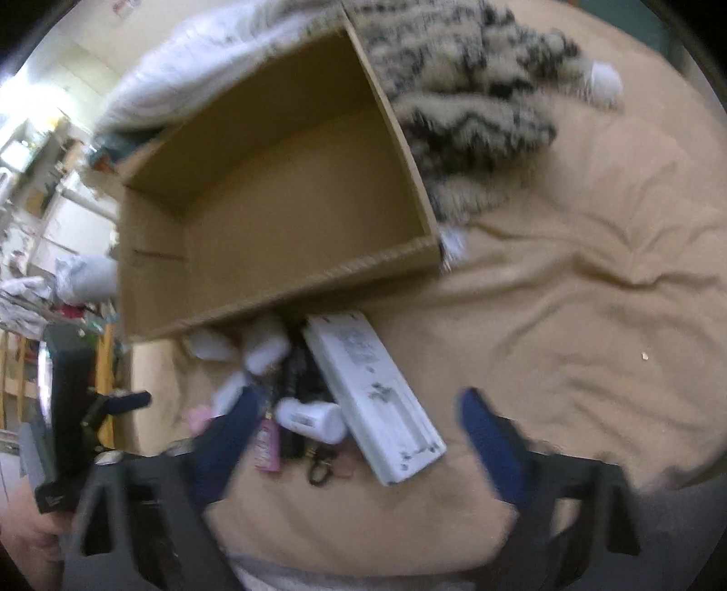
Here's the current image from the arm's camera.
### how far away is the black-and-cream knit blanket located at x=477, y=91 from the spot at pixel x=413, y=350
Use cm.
22.8 centimeters.

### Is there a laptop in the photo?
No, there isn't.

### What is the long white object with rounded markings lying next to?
It is lying next to a pile of small items, including a white cylindrical container.

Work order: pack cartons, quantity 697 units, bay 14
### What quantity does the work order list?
697 units

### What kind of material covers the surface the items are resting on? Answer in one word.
Fabric

